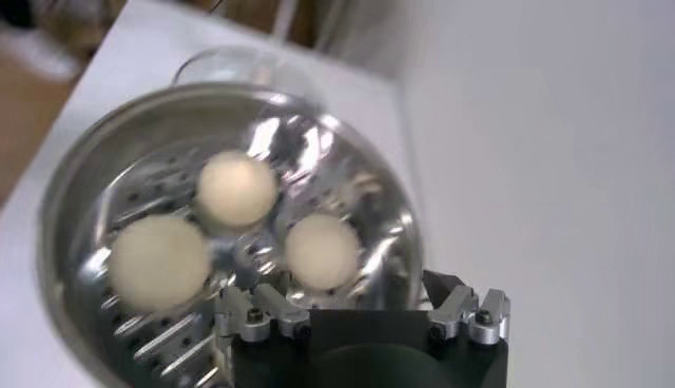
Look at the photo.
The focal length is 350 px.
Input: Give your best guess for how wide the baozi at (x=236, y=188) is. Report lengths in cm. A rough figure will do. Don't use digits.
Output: Seven centimetres
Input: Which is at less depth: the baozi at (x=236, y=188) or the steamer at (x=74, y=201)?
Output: The steamer
